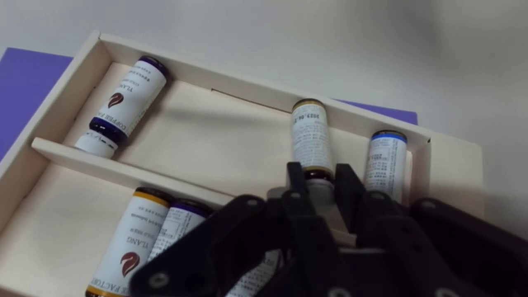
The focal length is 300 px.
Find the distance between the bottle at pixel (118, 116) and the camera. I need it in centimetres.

The distance from the camera to the bottle at pixel (118, 116) is 19.4 centimetres.

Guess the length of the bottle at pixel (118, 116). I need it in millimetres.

The estimate for the length of the bottle at pixel (118, 116) is 77 millimetres.

